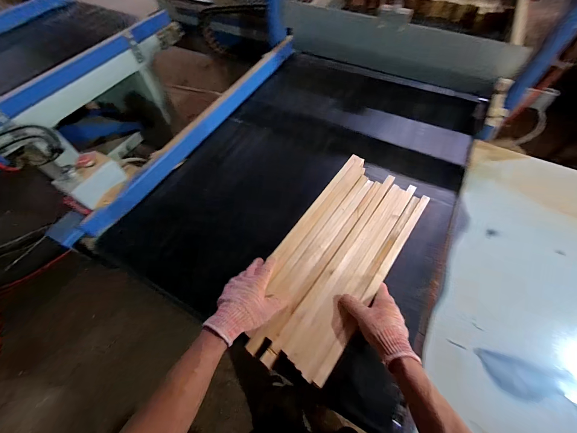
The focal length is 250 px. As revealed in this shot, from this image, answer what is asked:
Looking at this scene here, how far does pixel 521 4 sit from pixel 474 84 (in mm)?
435

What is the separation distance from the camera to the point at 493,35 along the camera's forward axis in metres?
1.178

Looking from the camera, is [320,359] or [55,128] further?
[55,128]

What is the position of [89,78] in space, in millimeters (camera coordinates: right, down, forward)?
(-898, -619, 1134)

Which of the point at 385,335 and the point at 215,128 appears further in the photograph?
the point at 215,128

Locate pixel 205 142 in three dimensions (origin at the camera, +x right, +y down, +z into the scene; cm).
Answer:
(-27.9, -24.9, 84.6)

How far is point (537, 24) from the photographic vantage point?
1360 mm

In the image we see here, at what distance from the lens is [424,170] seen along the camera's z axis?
73.9 cm

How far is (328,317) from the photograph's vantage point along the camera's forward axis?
1.613 feet

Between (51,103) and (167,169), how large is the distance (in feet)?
2.481

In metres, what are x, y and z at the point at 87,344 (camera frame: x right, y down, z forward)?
(-1.036, 0.662, 1.299)

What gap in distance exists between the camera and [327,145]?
0.834 m

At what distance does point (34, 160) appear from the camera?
114.4 cm

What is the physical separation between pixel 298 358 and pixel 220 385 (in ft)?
3.254

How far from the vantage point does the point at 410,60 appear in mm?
991

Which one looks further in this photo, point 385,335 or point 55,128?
point 55,128

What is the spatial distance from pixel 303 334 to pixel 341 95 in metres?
0.878

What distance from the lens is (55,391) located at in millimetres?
1333

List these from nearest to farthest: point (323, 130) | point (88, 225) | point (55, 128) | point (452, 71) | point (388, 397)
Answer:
point (388, 397), point (88, 225), point (323, 130), point (452, 71), point (55, 128)

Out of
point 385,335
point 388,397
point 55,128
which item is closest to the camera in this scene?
point 385,335

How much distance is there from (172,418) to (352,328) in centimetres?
32.4

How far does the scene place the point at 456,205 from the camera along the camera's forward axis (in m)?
0.693

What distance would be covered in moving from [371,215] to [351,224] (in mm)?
56
